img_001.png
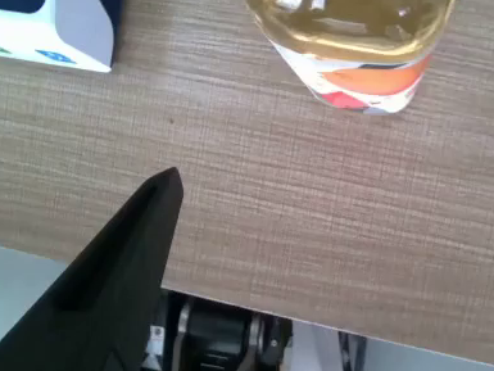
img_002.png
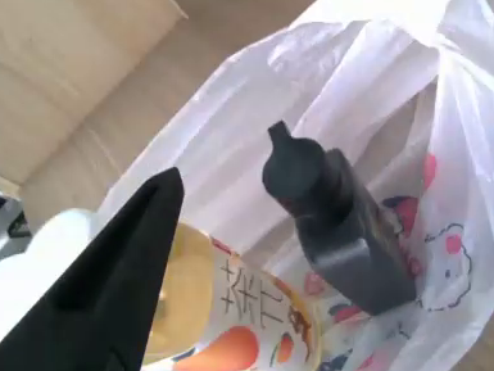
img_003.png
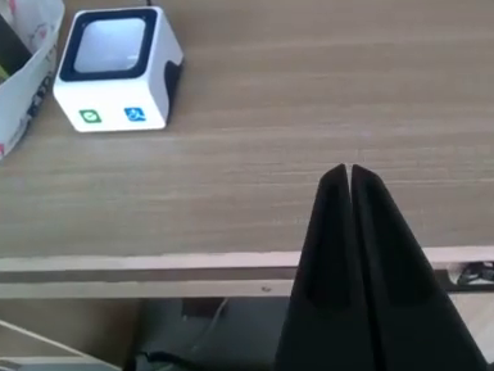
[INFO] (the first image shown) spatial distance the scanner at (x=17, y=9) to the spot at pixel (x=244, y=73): 0.12 m
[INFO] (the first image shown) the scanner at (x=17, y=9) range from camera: 0.24 m
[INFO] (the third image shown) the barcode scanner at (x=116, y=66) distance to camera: 0.43 m
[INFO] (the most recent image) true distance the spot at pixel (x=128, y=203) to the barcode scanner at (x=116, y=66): 0.14 m
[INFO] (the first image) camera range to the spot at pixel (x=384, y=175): 0.25 m
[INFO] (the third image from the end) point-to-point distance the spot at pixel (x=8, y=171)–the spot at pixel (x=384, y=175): 0.26 m
